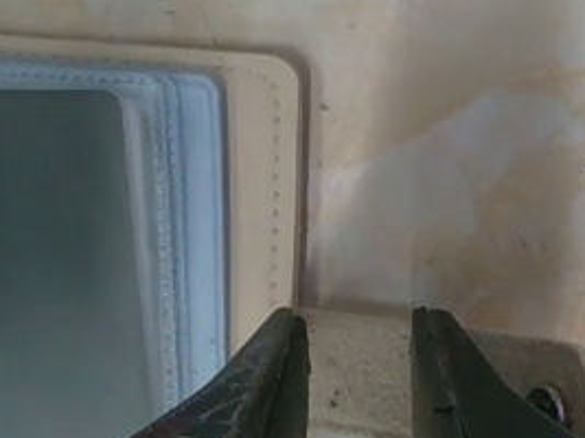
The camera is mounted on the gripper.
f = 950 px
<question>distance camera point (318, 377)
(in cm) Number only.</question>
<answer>16.0</answer>
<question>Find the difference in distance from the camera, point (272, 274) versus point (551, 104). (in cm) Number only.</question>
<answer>2.1</answer>
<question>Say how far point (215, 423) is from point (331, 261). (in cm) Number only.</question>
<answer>5.9</answer>
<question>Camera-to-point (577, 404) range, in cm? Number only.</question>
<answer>14.8</answer>
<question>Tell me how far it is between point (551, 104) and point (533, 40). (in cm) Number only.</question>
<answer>1.0</answer>
